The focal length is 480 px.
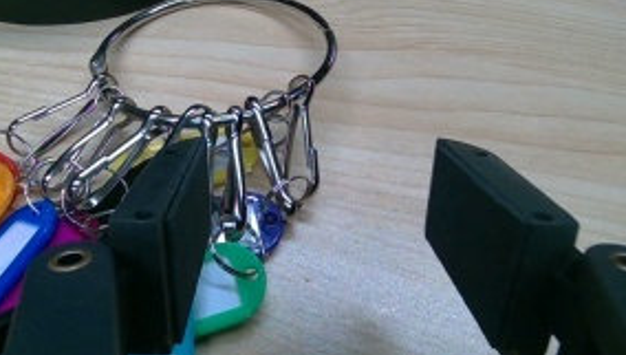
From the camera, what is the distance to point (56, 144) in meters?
0.151

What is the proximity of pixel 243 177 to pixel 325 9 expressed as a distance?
0.333 ft

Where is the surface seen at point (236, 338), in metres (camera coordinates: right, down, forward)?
(-0.020, 0.041, 0.122)

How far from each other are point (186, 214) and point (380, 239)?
0.076m

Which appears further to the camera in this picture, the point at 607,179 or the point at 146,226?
the point at 607,179

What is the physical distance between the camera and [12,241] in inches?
4.75

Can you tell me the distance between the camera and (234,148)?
0.438ft

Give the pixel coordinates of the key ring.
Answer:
(212,60)

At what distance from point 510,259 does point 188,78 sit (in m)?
0.132

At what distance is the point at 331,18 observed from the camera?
19.8 centimetres

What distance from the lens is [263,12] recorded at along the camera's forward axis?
0.646 ft

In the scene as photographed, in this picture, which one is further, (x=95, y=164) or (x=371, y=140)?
(x=371, y=140)

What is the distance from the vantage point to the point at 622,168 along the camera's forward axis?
16.5 centimetres

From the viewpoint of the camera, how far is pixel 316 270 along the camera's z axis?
0.135 meters

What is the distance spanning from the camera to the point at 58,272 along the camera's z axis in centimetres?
6.4

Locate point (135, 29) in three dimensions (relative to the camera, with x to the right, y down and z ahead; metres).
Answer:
(-0.071, -0.059, 0.184)

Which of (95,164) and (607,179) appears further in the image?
(607,179)

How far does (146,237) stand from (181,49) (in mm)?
128
